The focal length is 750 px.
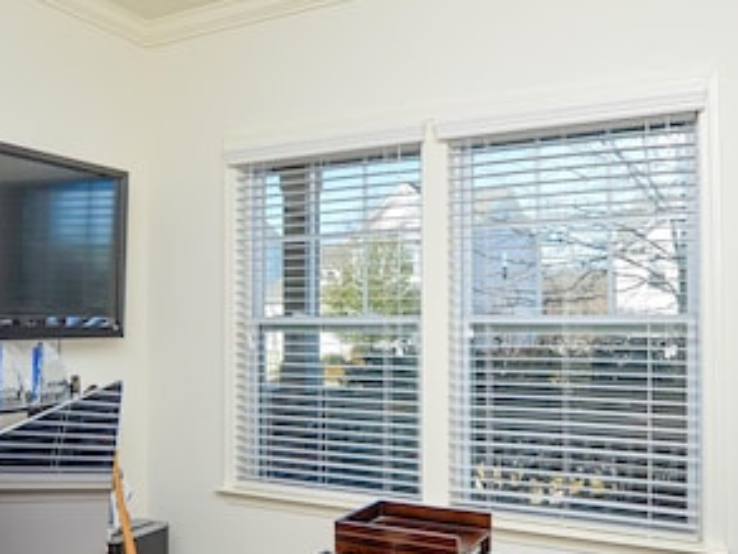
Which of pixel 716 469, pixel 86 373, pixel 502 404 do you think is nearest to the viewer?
pixel 716 469

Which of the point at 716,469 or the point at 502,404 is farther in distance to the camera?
the point at 502,404

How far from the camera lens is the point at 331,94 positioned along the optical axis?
3361mm

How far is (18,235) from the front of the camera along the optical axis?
308 cm

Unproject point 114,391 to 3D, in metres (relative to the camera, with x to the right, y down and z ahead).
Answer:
(-0.37, 0.17, 1.10)

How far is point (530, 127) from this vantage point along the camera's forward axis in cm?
287

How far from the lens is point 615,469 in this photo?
2698 millimetres

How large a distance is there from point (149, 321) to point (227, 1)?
160cm

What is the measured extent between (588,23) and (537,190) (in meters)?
0.64

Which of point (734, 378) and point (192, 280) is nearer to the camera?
point (734, 378)

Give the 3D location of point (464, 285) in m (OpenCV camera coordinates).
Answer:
(0.40, 0.04, 3.04)

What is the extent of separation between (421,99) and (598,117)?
0.76 m

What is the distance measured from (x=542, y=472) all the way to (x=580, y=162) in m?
1.20

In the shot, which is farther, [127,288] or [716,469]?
[127,288]

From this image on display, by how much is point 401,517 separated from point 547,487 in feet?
3.10

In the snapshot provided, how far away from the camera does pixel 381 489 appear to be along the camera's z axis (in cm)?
319

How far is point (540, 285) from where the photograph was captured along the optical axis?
2.88 metres

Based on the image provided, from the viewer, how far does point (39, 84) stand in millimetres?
3392

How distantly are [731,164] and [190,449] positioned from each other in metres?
2.70

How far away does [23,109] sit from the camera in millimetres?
3321

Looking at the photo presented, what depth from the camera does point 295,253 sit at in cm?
350

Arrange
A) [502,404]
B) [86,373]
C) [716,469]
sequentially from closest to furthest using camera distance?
[716,469]
[502,404]
[86,373]

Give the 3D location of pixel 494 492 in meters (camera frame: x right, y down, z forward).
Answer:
(0.51, 0.86, 2.92)
